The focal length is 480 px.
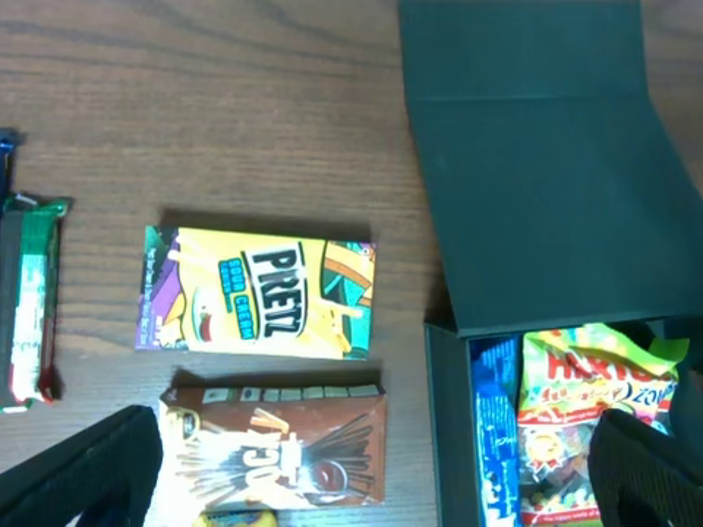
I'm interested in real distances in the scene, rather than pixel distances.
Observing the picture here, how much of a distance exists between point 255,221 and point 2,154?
0.534 feet

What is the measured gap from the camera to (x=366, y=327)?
0.32 metres

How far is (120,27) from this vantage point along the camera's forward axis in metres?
0.33

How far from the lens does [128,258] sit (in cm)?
33.0

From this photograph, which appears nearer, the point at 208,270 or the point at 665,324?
the point at 208,270

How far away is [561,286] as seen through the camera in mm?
288

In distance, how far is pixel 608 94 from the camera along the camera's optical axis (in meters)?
0.37

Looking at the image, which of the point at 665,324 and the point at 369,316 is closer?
the point at 369,316

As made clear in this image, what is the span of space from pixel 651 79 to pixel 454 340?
10.89 inches

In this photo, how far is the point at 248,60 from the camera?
13.36 inches

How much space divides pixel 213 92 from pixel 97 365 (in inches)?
7.98

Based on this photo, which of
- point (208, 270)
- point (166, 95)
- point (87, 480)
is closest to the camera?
point (87, 480)

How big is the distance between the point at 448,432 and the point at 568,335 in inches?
4.33

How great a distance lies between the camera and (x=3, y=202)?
1.022 feet

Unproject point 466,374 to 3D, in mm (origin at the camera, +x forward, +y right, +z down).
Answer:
(278, 68, 65)

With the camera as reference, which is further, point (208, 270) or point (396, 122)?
point (396, 122)

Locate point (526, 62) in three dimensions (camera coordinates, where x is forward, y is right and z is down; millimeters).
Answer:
(359, 135, -155)

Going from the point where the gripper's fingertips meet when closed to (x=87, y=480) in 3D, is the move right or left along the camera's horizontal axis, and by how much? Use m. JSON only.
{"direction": "left", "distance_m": 0.044}

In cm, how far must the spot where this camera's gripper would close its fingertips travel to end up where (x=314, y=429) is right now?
22.7

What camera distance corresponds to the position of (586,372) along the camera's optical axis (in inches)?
13.05

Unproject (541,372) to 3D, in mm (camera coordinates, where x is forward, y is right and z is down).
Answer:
(330, 134, 77)

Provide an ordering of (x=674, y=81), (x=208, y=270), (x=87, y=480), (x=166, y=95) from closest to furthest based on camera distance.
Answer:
(x=87, y=480), (x=208, y=270), (x=166, y=95), (x=674, y=81)

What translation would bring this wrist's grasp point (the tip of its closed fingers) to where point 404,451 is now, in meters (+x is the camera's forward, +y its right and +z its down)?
(0.252, 0.036, 0.104)

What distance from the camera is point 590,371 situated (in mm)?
332

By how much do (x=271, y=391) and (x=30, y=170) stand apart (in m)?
0.22

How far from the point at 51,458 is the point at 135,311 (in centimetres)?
27.8

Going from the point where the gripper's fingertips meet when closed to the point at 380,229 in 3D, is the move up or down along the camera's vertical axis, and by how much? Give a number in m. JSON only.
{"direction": "up", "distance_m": 0.059}
